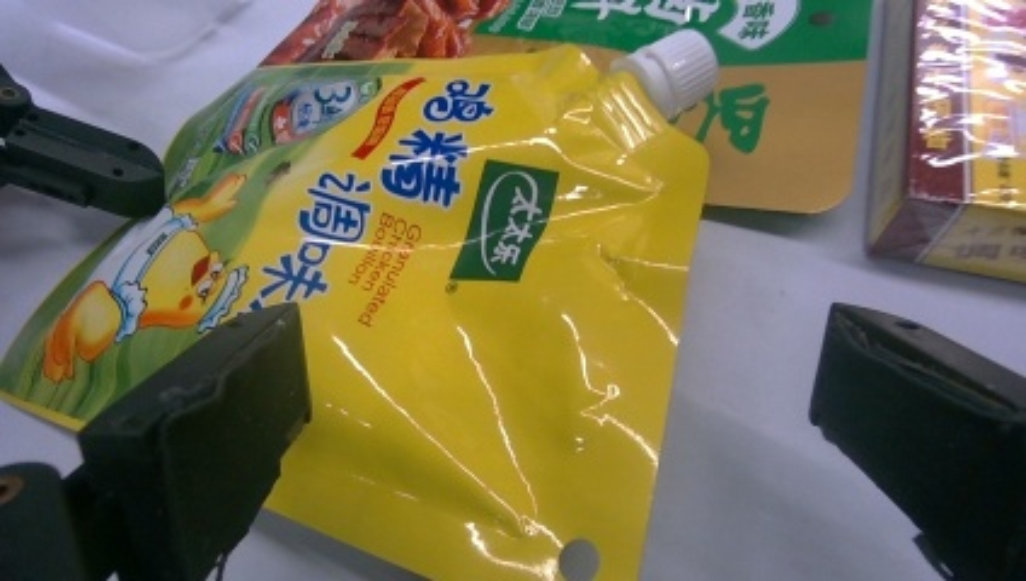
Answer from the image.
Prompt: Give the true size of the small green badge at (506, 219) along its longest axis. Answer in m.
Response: 0.031

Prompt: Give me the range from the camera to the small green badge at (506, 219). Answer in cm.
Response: 13.3

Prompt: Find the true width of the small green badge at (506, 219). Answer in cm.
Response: 1.8

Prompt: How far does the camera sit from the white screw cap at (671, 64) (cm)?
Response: 14.9

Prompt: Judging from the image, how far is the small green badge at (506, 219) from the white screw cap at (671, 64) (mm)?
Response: 68

